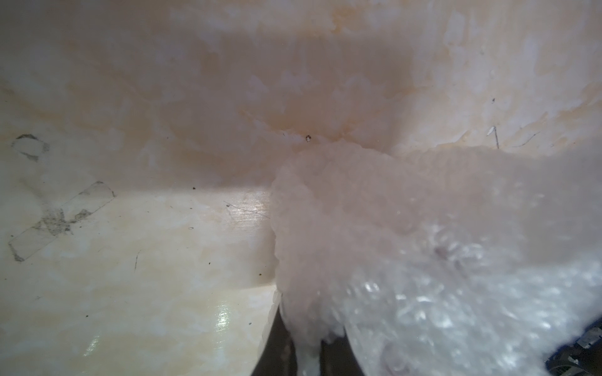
How far away from the viewer does the spot at pixel (290, 134) sit? Reply in plain English. About 5.0 inches.
Does the spot at pixel (135, 62) sit beyond the 2 inches mark from the camera? Yes.
please estimate depth for the spot at pixel (93, 178)
Reply in plain English. Approximately 4.5 inches.
Which is closer: the spot at pixel (185, 304), the spot at pixel (284, 75)? Reply in plain English. The spot at pixel (284, 75) is closer.
distance from camera to the spot at pixel (182, 237)? Reply in plain English. The camera is 5.3 inches from the spot at pixel (182, 237).
camera to the spot at pixel (497, 50) distance pls
Reply in plain English. Maybe 5.4 inches.
How far apart are the spot at pixel (497, 50) and the spot at pixel (135, 62) in real space, point to point? Reply in plain English. Estimated: 8.4 inches.
